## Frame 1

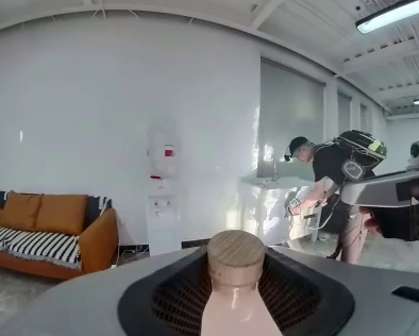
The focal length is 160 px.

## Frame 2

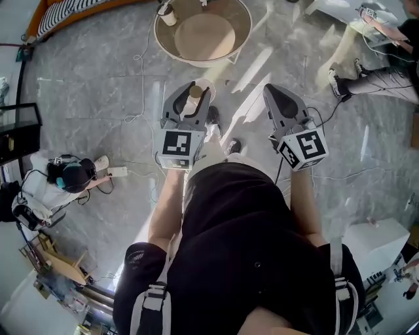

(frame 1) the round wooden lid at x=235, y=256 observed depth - 0.08 m
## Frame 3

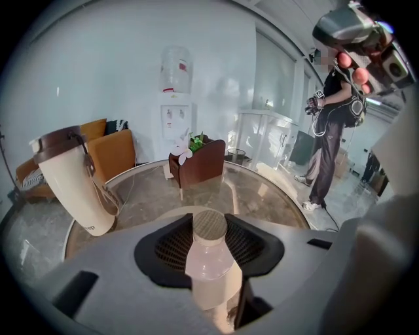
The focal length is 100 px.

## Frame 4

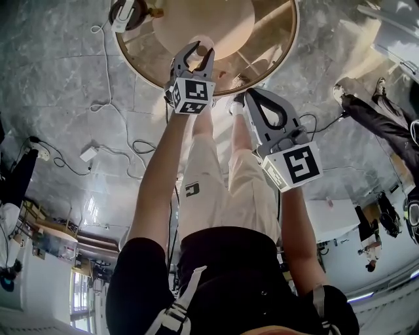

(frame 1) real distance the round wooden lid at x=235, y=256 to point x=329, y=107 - 3.33 m
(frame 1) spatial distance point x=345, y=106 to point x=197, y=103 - 3.15 m
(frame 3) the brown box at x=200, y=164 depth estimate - 0.28 m
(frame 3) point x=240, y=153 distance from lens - 1.38 m
